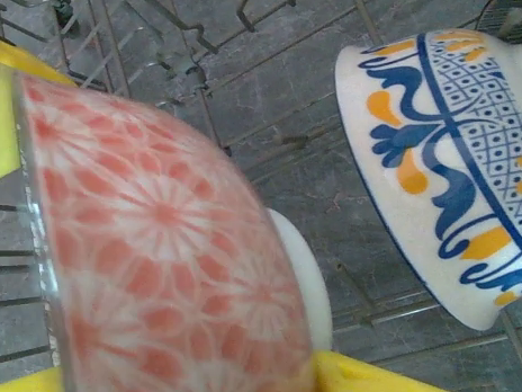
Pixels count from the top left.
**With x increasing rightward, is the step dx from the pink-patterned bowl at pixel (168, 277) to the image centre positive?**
yes

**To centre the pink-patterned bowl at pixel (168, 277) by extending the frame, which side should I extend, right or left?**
left

